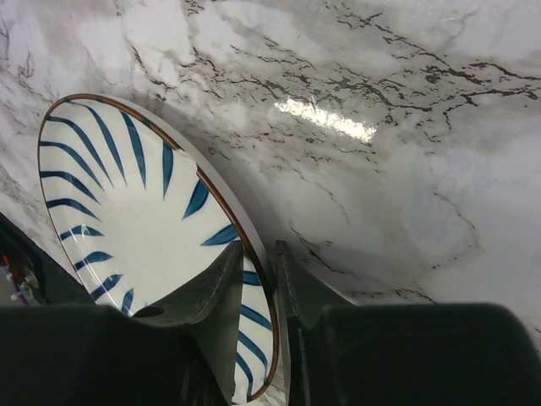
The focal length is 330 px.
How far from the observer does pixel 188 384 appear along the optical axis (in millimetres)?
63

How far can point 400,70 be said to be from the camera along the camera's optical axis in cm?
9.7

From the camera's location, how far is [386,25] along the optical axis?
94 millimetres

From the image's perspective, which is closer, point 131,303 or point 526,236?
point 526,236

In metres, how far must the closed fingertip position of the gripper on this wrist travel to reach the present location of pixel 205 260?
0.045

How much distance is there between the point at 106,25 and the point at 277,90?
101 millimetres

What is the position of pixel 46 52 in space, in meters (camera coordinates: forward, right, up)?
(0.198, -0.136, 0.092)

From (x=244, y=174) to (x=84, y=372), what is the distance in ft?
0.390

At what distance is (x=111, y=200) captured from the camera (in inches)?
8.25

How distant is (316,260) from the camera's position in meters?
0.144

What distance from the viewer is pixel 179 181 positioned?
0.540ft

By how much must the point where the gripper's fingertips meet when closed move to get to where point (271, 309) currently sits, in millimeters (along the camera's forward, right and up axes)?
(3, 6, -29)

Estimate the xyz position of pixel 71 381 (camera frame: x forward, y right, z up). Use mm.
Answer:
(31, -19, -17)

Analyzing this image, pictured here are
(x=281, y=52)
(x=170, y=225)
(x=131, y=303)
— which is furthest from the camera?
(x=131, y=303)

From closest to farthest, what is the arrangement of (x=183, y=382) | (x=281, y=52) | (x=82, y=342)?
(x=82, y=342)
(x=183, y=382)
(x=281, y=52)

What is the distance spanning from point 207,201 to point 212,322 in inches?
3.43

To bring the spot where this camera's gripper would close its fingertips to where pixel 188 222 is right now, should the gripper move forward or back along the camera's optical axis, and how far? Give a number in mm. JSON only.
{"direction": "forward", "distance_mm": 26}

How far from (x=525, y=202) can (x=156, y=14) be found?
0.498 feet

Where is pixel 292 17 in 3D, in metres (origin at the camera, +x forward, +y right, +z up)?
(0.108, 0.006, 0.062)

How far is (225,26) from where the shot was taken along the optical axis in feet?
0.404

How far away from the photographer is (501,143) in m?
0.090

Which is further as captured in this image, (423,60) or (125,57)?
(125,57)

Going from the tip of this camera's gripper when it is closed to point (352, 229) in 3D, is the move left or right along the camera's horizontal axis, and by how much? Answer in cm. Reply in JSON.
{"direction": "right", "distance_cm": 3.7}

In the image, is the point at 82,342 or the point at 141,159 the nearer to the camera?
the point at 82,342

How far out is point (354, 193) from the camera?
121 mm

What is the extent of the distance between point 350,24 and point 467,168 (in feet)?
0.182

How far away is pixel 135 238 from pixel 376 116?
0.558ft
